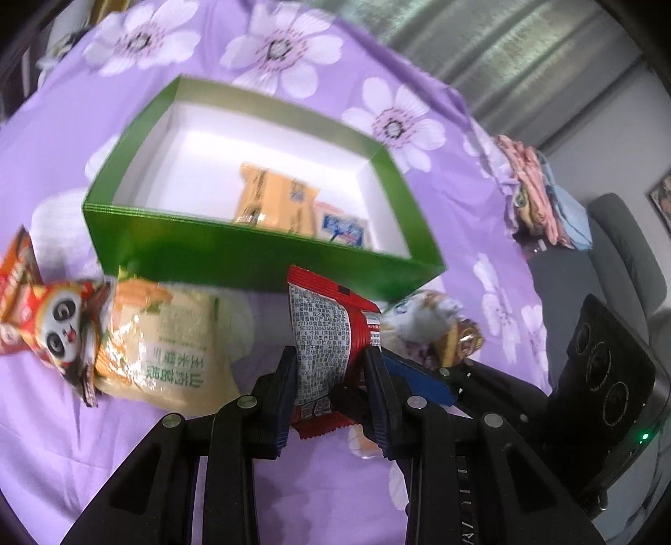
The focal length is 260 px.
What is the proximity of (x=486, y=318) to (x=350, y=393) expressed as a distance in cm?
37.2

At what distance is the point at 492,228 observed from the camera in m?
0.642

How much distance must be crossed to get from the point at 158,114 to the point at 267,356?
0.232 m

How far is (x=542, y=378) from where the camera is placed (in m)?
0.527

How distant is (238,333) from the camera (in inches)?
6.57

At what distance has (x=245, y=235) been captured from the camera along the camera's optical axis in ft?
0.419

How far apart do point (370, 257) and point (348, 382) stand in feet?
0.283

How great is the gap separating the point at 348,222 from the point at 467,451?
23.9cm

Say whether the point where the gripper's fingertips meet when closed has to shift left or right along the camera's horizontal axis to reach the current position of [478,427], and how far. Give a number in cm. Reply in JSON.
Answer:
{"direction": "right", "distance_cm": 4.6}

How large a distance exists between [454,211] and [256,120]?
46.0cm

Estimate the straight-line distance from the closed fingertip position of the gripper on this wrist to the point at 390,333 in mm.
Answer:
116

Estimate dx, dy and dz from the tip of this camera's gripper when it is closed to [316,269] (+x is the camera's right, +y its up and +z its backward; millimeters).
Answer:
(-11, 46, -44)

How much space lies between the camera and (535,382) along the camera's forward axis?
0.459 metres

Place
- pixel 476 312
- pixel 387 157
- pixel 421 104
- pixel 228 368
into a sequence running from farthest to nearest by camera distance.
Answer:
1. pixel 421 104
2. pixel 476 312
3. pixel 387 157
4. pixel 228 368

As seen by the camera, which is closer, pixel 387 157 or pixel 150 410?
pixel 150 410

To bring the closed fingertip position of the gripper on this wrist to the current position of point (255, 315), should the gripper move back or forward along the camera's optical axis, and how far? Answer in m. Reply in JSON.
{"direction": "forward", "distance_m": 0.050}

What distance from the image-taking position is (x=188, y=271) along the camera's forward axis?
14.5 cm

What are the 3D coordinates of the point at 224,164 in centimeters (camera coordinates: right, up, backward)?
(-11.3, 12.6, -23.0)

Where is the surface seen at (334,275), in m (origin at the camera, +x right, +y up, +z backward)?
(0.001, 0.008, -0.187)

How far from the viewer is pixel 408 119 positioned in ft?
1.537

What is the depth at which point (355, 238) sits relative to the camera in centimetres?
25.9

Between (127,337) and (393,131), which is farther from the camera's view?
(393,131)

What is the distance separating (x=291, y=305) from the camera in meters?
0.116

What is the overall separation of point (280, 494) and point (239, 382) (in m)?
0.079

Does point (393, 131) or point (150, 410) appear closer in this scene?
point (150, 410)

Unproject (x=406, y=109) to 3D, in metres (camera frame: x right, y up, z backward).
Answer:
(0.159, 0.388, -0.453)

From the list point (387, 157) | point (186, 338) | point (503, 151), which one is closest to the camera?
point (186, 338)
